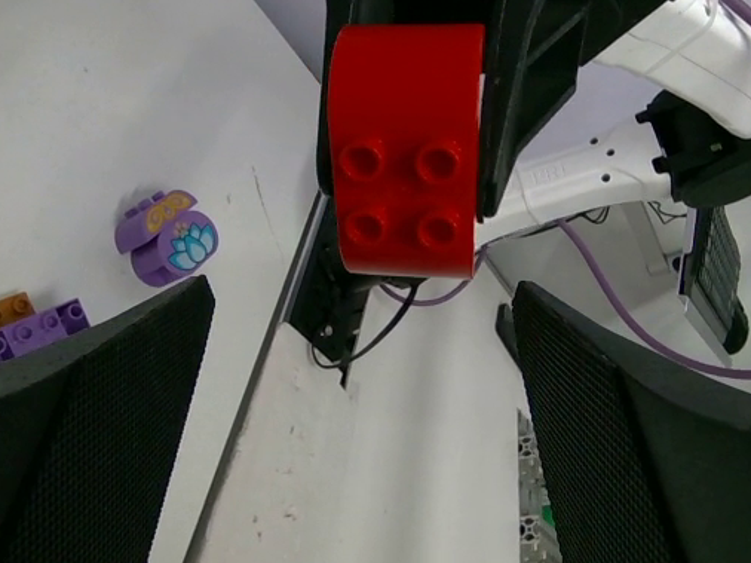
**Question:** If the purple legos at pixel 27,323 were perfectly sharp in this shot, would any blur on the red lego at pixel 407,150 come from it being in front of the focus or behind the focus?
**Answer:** In front of the focus.

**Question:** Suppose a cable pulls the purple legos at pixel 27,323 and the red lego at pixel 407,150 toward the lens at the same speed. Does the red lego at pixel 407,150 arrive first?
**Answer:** Yes.

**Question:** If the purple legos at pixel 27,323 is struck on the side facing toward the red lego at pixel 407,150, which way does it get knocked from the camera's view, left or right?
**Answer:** Left.

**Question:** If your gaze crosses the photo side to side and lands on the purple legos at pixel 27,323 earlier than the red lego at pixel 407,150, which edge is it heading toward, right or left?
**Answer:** Right.

